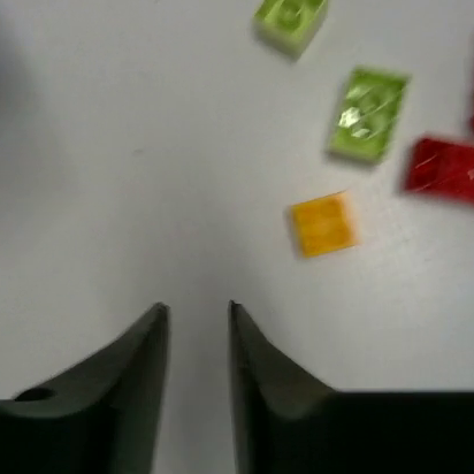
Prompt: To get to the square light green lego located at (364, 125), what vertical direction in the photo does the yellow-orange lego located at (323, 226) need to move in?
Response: up

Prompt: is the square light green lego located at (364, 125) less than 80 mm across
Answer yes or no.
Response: yes

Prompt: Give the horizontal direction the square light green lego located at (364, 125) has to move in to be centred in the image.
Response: left

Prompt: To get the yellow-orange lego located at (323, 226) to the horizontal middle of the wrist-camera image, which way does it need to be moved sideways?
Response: left

